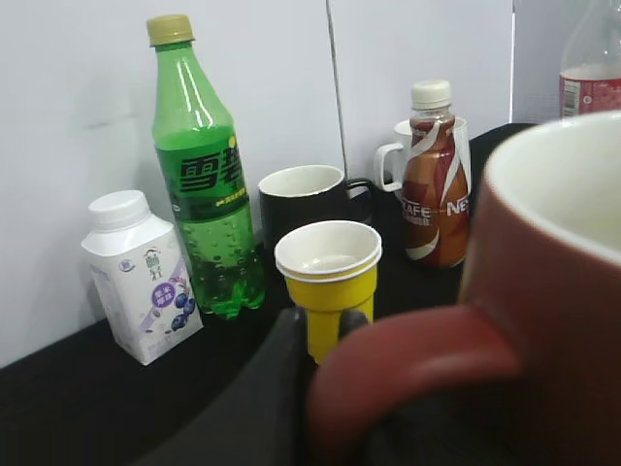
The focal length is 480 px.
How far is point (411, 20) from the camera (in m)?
0.626
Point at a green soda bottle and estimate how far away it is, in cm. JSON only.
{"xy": [195, 138], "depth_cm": 34.4}
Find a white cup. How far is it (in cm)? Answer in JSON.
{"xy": [400, 149], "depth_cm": 56.1}
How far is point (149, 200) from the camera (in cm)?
43.5
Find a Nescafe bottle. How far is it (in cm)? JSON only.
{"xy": [434, 199], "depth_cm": 40.9}
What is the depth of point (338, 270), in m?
0.298
